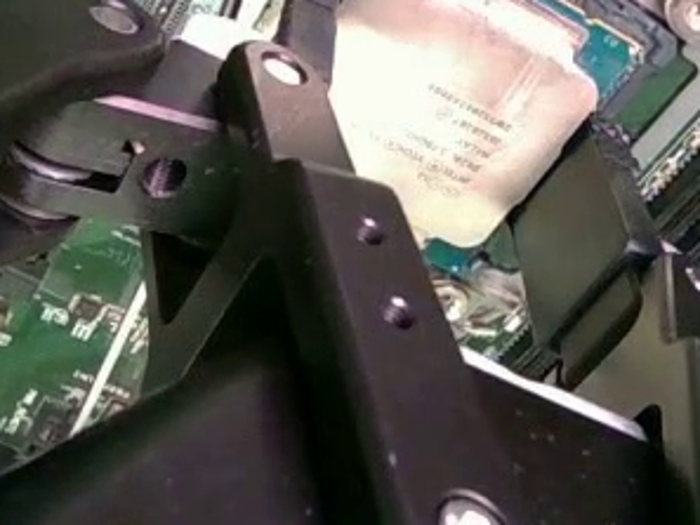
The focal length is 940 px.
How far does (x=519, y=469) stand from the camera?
81 millimetres

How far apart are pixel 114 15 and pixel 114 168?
17 mm

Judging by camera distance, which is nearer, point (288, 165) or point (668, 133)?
point (288, 165)

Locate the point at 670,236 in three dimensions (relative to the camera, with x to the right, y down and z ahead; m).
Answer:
(0.059, -0.005, 0.172)

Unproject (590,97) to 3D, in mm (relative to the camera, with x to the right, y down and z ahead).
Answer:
(36, -25, 139)

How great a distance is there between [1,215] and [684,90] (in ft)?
0.36

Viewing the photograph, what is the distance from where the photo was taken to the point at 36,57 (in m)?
0.09

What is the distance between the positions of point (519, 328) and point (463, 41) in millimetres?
72

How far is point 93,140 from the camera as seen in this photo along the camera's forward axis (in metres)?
0.10

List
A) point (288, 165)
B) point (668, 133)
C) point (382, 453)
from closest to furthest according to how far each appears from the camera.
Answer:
point (382, 453) < point (288, 165) < point (668, 133)

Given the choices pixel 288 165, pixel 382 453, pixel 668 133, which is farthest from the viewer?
pixel 668 133

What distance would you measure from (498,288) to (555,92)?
0.05 metres

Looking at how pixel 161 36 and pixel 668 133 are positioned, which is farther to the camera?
pixel 668 133

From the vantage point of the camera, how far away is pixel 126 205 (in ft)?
0.35

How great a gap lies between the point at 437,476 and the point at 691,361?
43 mm

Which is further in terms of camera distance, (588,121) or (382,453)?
(588,121)

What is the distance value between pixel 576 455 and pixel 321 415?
0.03m

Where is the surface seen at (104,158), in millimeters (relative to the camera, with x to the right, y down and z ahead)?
(-27, -11, 101)

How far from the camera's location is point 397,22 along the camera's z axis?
13.3 cm

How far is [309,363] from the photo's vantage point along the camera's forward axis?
7.6cm

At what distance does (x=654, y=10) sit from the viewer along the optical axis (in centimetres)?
14.3

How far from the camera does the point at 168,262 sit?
11.3 centimetres

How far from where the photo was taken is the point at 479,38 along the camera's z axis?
13.3 centimetres
